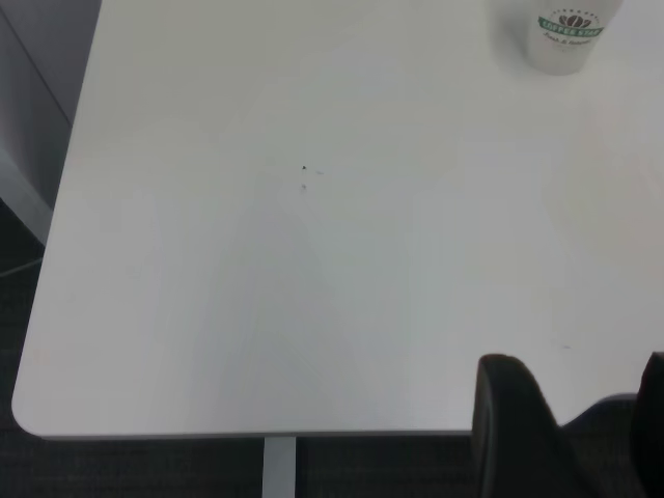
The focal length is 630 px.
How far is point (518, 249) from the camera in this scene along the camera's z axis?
1.745ft

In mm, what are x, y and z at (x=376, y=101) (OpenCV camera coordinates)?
(35, -149, 609)

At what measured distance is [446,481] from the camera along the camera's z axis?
1.320 m

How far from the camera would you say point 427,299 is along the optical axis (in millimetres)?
514

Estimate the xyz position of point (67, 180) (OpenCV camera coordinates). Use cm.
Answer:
(-24.4, -6.9, 57.7)

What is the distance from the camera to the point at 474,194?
1.831 feet

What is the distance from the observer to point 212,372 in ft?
1.606

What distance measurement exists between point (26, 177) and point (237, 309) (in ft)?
0.857

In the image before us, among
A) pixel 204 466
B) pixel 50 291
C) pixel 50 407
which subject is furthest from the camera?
pixel 204 466

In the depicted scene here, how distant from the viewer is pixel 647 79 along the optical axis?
0.612m

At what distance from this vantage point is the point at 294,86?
620 millimetres

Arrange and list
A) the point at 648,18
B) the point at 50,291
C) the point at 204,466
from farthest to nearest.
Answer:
the point at 204,466, the point at 648,18, the point at 50,291

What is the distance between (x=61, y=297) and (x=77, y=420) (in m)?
0.106

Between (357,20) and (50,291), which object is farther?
(357,20)

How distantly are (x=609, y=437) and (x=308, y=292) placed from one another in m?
1.075

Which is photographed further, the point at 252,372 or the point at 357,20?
the point at 357,20

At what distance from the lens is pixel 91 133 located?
60.1 centimetres

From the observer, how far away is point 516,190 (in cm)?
55.9

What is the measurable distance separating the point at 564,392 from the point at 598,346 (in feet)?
0.157

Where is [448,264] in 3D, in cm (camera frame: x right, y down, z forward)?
(9.1, 0.6, 52.8)

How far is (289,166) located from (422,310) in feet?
0.596

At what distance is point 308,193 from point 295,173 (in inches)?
0.98
